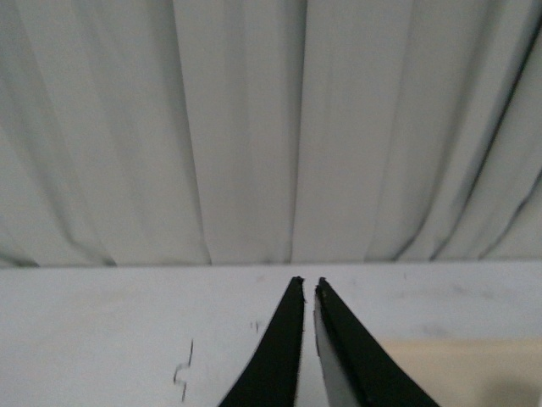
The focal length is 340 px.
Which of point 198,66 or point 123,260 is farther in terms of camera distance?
point 123,260

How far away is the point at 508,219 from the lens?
0.455 meters

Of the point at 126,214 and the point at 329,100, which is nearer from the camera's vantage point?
the point at 329,100

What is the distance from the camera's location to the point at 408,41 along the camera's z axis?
325 millimetres

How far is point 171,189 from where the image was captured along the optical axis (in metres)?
0.415

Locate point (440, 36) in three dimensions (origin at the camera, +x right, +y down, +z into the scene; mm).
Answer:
(164, -166, 324)

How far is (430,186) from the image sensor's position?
430 mm

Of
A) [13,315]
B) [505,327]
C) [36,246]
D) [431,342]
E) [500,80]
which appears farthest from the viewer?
[36,246]

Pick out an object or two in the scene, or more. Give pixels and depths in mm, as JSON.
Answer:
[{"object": "plate", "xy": [462, 374], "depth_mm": 361}]

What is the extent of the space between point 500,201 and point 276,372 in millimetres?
469

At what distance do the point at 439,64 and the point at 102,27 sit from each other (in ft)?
1.068

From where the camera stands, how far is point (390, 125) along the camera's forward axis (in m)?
0.369

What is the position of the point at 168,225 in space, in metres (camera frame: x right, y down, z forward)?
(-0.137, 0.023, 0.454)

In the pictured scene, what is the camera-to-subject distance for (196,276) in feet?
1.649

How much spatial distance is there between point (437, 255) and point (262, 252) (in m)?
0.269

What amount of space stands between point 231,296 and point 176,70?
0.293 metres

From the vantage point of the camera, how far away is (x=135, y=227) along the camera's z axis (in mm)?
452

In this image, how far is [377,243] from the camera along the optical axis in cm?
49.4
